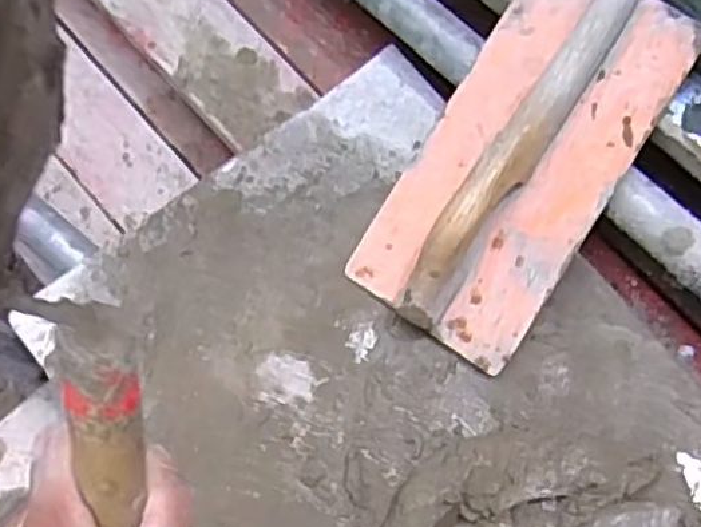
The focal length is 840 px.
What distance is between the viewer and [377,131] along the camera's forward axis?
83.2cm

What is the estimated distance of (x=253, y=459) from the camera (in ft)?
2.393

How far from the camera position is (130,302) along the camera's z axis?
0.789 metres

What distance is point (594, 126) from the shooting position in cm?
71.0

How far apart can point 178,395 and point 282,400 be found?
9.3 cm

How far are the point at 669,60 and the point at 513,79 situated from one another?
0.130 meters

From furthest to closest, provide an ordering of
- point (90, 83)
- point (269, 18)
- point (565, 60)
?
point (90, 83) > point (269, 18) > point (565, 60)

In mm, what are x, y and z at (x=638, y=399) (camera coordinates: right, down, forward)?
(260, 122, 725)

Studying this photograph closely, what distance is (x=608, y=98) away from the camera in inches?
27.80

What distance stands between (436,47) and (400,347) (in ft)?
0.905

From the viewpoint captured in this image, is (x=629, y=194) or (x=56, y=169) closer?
(x=629, y=194)

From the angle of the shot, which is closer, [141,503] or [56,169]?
[141,503]

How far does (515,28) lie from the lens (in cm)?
74.2

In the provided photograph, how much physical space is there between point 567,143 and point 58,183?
585mm

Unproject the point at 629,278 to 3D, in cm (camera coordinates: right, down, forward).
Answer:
(27.3, 1.5, 80.1)

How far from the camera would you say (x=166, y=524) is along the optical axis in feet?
1.284

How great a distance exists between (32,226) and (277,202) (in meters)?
0.261

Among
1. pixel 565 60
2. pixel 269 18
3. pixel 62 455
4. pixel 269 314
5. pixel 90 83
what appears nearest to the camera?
pixel 62 455

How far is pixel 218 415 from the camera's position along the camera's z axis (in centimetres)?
74.4

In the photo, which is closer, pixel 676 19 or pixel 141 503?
pixel 141 503

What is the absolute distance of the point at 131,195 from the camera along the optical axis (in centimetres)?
99.2

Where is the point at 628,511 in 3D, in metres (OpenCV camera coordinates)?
(0.235, 0.210, 0.670)

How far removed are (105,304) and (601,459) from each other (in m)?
0.464
